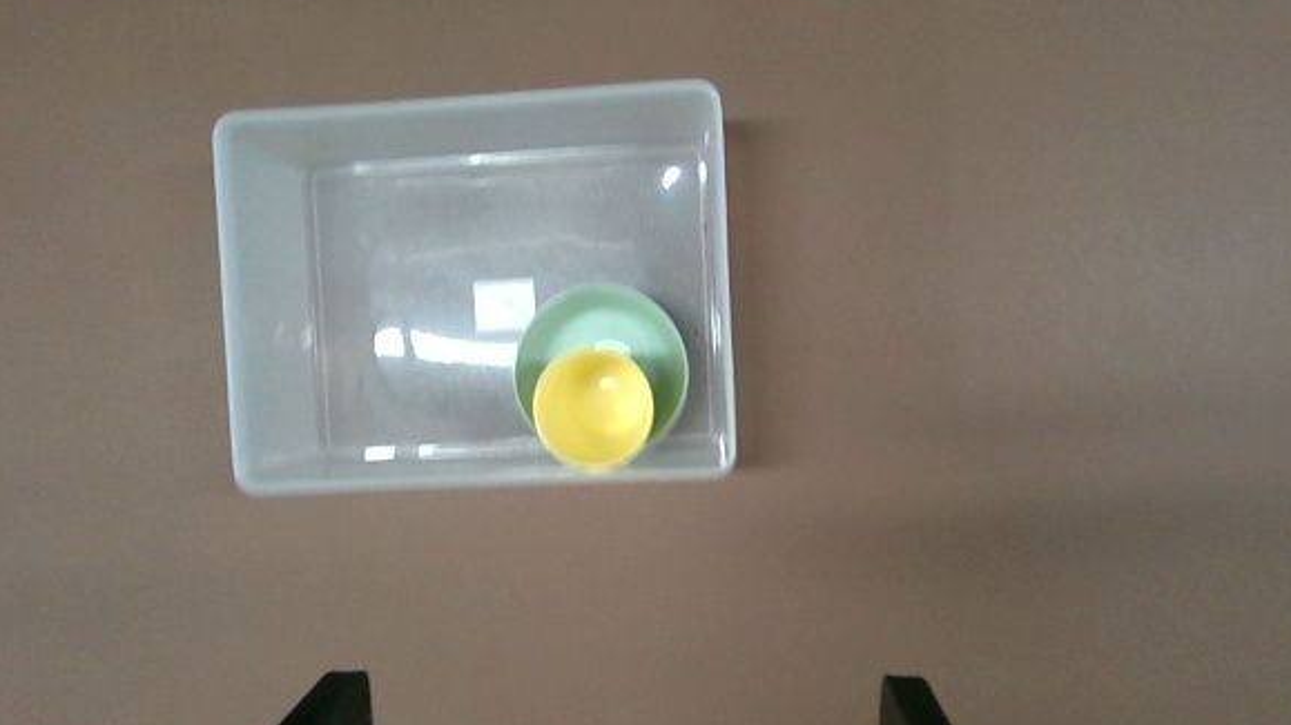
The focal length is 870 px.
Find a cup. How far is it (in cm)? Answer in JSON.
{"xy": [596, 409], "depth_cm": 54.8}
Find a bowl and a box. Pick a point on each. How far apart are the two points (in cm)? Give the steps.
Bowl: at (605, 324), depth ≈ 62.4 cm
Box: at (261, 306), depth ≈ 58.0 cm
Gap in the image plane ≈ 22.8 cm
Depth gap = 62.4 - 58.0 = 4.4 cm
Total distance = √(gap in the image plane² + depth gap²) = √(22.8² + 4.4²) = 23.2 cm
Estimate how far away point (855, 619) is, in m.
0.63
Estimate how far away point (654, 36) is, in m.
0.62
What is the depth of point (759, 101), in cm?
61.7
